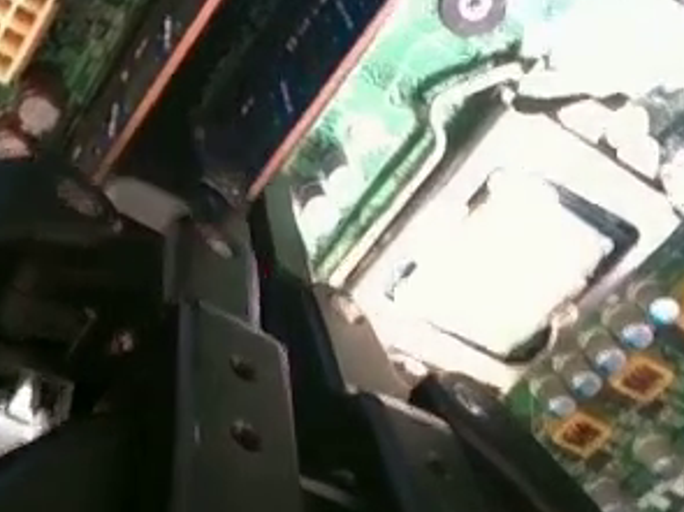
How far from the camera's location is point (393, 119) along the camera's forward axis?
17.1 cm

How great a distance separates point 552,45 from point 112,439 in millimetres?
116

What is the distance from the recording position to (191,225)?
0.412 feet

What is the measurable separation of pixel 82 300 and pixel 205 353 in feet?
0.068

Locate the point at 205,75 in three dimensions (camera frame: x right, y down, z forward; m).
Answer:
(-0.023, -0.031, 0.155)

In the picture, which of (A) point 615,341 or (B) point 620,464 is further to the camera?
(B) point 620,464

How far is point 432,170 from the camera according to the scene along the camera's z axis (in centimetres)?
17.7

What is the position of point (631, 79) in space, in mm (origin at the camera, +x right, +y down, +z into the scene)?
(52, -32, 175)

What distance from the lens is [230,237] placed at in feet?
0.422

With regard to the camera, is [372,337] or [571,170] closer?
[372,337]

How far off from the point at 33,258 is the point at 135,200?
0.107ft

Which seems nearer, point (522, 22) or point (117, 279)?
point (117, 279)

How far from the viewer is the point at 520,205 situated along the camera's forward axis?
7.12 inches

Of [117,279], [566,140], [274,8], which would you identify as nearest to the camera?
[117,279]

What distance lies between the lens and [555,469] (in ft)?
0.386

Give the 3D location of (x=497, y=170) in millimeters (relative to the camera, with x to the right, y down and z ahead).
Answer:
(28, -16, 176)

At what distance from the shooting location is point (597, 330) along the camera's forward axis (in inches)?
7.92

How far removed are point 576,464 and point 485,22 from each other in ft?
0.378

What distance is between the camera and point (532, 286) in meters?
0.191

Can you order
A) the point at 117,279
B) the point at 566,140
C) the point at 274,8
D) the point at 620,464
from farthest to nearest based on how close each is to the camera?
1. the point at 620,464
2. the point at 566,140
3. the point at 274,8
4. the point at 117,279

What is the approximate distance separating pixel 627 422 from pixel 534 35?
10.0 centimetres

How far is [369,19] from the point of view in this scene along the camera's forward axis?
0.130 m

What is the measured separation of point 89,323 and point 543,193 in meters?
0.101
